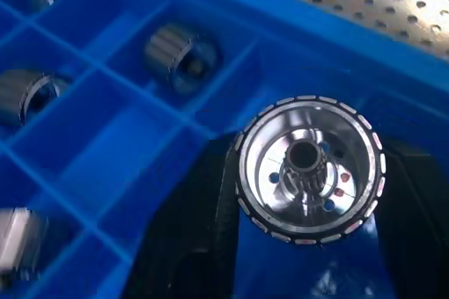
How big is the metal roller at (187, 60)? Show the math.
True size ≈ 3.5 cm
Edge pixels: (152, 35), (208, 76)
Size in the image = √((208 - 152)² + (76 - 35)²) = 69 px
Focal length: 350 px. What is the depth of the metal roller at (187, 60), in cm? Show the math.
Depth = focal length · true size / size in the image = 350 · 3.5 / 69 = 17.8 cm
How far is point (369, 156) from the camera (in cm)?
8.4
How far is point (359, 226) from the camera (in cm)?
8.1
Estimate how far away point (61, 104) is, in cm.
15.5
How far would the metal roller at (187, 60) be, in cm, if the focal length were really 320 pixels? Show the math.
Depth = focal length · true size / size in the image = 320 · 3.5 / 69 = 16.2 cm
